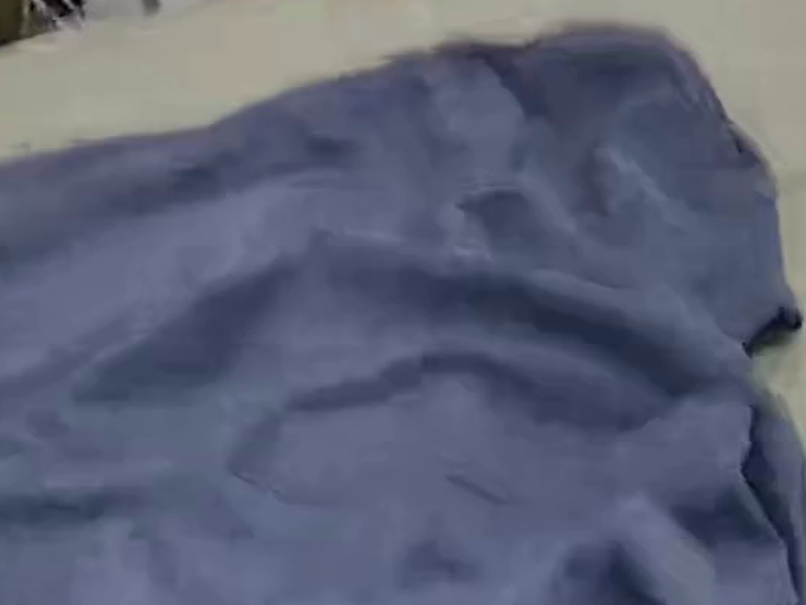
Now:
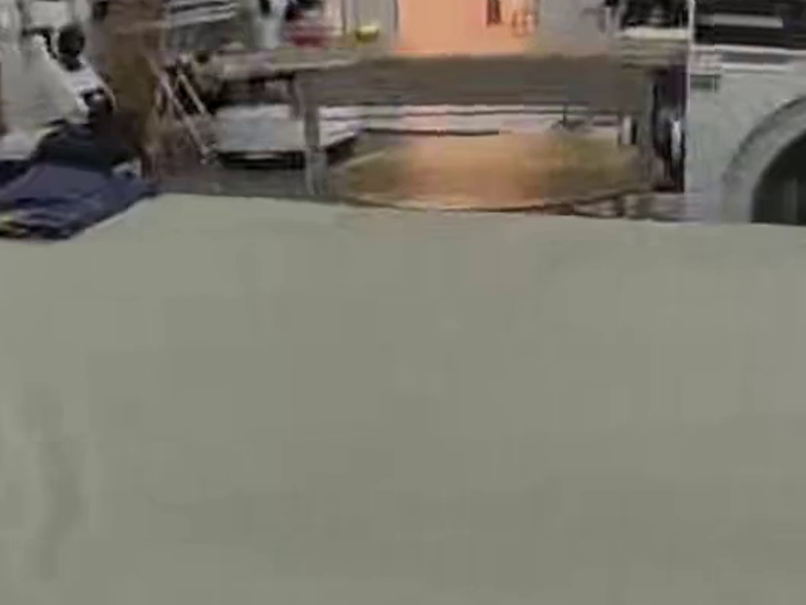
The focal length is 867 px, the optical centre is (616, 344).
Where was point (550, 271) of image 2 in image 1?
[310, 7]
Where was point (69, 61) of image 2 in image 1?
out of view
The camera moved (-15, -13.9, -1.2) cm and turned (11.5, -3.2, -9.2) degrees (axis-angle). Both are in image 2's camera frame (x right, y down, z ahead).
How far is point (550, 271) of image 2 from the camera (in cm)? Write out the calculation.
In image 1: (310, 7)
Lens distortion: too large to triangulate
Depth by eye ≈ 88.4 cm
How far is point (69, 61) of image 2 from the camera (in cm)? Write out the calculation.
In image 1: out of view, so can't triangulate
Depth by eye ≈ 325.3 cm
